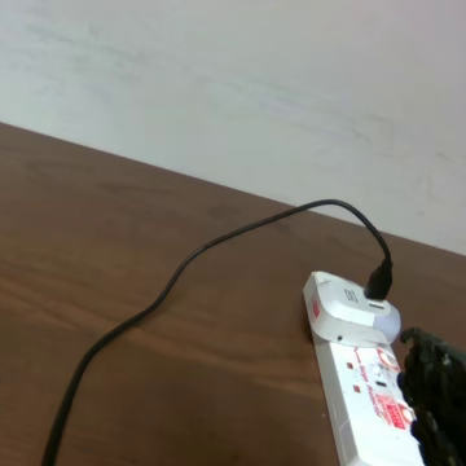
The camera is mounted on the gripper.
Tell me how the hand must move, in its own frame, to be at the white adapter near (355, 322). Measured from the fingertips in the end effector's frame, the white adapter near (355, 322) lies 5.3 in to the right, 5.1 in down and 7.7 in forward.
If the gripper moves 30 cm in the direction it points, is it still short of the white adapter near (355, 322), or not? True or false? false
